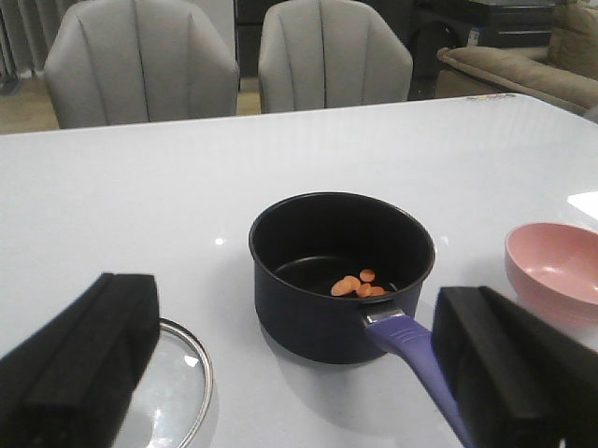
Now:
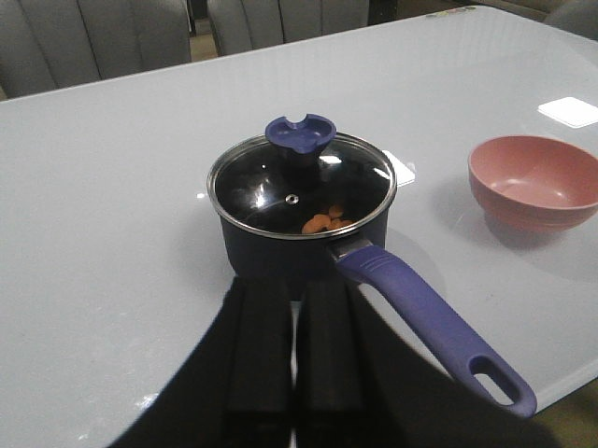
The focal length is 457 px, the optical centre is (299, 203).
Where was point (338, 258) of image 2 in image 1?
[369, 323]
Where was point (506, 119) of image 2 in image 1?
[543, 206]
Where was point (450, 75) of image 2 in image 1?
[487, 156]
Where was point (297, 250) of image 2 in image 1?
[327, 310]
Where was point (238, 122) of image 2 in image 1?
[276, 177]
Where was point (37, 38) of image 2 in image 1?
[97, 78]
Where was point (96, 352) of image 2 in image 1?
hidden
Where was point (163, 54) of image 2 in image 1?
[211, 106]
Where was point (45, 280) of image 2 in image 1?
hidden
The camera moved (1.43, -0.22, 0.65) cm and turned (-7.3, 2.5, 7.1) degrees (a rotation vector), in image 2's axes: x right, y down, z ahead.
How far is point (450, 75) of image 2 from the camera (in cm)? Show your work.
In image 1: (487, 156)
Lens distortion: small
Without the rotation = (487, 156) rotated by (7.3, -2.5, -7.1) degrees = (458, 75)
Parallax in x = 458 − 450 = 8 px, too small to triangulate
Depth ≈ 79.1 cm
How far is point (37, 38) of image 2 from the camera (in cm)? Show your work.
In image 1: (97, 78)
Lens distortion: small
Without the rotation = (97, 78) rotated by (7.3, -2.5, -7.1) degrees = (45, 39)
Parallax in x = 45 − 37 = 8 px, too small to triangulate
Depth ≈ 111.5 cm
